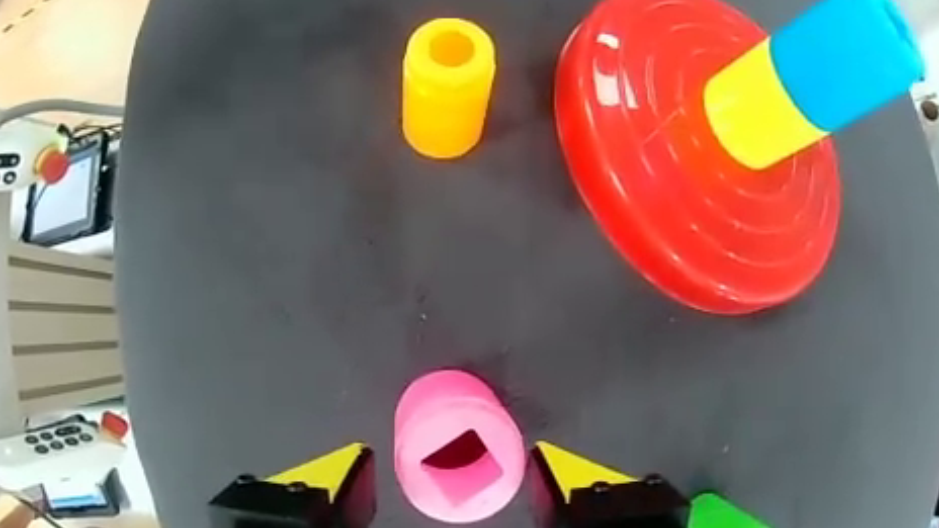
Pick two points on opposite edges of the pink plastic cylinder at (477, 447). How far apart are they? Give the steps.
Real span ≈ 3.3 cm
Endpoints: (395, 447), (523, 447)
Apparent span = 523 - 395 = 128 px
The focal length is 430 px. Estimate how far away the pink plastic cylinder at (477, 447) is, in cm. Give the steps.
Depth = focal length × real span / apparent span = 430 × 3.3 / 128 = 11.1 cm
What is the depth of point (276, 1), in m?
0.16
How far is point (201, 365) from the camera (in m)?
0.15
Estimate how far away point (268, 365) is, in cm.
15.5
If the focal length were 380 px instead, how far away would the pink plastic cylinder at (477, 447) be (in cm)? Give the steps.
Depth = focal length × real span / apparent span = 380 × 3.3 / 128 = 9.8 cm
